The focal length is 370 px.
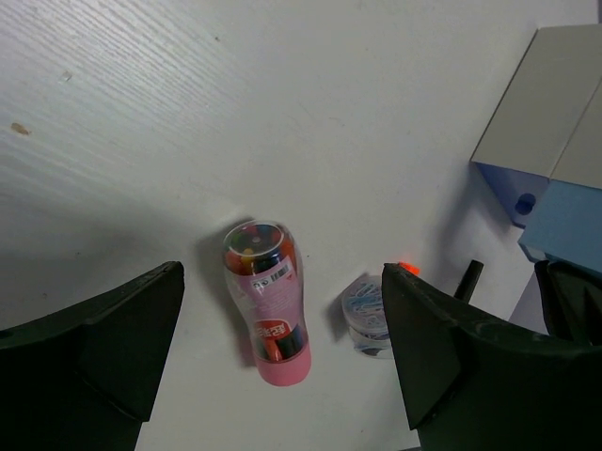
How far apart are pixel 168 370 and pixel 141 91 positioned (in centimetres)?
17.4

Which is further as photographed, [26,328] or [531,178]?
[531,178]

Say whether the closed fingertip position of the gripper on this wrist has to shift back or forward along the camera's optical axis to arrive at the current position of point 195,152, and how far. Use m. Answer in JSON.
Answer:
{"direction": "forward", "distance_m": 0.055}

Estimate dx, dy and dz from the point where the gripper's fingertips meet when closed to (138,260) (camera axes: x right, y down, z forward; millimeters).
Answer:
(-81, 1, 55)

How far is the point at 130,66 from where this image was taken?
17.0 cm

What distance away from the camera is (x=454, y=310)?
0.093 meters

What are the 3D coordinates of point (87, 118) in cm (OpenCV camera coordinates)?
(-9.3, -5.0, 16.6)

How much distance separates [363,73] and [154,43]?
0.149 m

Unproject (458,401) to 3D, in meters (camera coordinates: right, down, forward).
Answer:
(0.036, 0.037, 0.079)

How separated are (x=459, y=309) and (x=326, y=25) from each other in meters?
0.203

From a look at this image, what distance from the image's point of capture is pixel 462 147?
391mm

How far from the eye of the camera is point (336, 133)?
26.8 cm

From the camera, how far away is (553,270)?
1.143ft

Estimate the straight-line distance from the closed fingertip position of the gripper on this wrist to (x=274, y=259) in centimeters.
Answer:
5.9

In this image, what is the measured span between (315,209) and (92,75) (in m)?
0.167

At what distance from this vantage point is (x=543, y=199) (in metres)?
0.354

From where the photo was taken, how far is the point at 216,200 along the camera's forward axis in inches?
8.79

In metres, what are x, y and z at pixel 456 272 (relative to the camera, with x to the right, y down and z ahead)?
(0.219, 0.059, 0.496)

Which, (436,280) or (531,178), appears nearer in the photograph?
(531,178)

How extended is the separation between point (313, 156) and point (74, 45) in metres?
0.153

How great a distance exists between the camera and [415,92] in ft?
1.015

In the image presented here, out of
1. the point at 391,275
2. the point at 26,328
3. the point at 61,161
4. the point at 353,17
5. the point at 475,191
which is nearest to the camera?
the point at 26,328

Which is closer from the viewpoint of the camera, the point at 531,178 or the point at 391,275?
the point at 391,275

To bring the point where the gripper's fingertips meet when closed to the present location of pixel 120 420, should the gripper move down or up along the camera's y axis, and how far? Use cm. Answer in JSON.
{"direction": "down", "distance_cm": 3.5}

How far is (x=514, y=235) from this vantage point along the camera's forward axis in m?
0.593

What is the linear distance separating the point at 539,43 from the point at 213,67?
39.4 centimetres

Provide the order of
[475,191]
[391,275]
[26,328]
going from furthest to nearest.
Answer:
[475,191] → [391,275] → [26,328]
